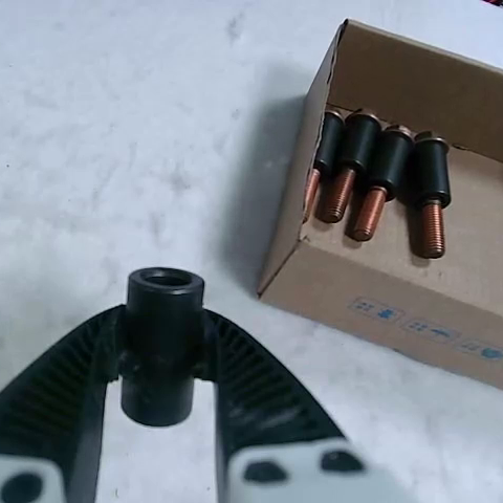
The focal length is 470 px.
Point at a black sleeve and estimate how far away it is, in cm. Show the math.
Location: (158, 340)
Opposite edges: (166, 267), (166, 425)
Span in the image = 425 − 267 = 158 px
True span ≈ 4.4 cm
Distance = focal length × true span ÷ span in the image = 470 × 4.4 ÷ 158 = 13.1 cm
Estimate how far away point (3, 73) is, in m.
0.264
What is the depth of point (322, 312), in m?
0.202
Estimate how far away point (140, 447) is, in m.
0.175
